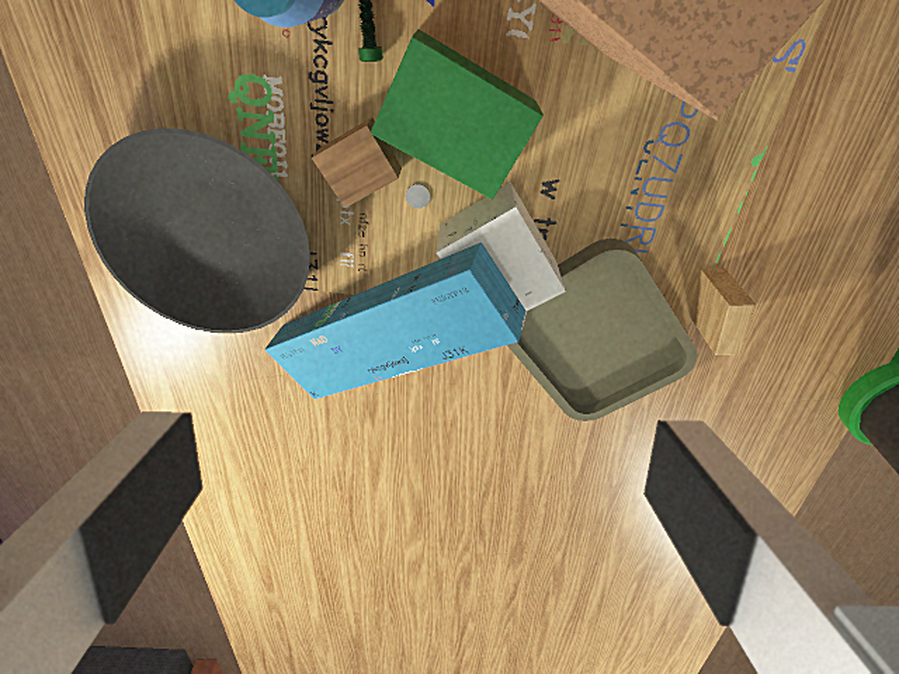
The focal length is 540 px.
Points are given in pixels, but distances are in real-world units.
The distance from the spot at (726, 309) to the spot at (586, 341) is 11.4 cm.
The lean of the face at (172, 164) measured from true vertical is 56 deg.
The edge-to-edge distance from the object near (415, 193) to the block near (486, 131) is 2.8 cm.
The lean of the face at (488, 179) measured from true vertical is 90 deg.
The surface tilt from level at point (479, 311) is 17 deg.
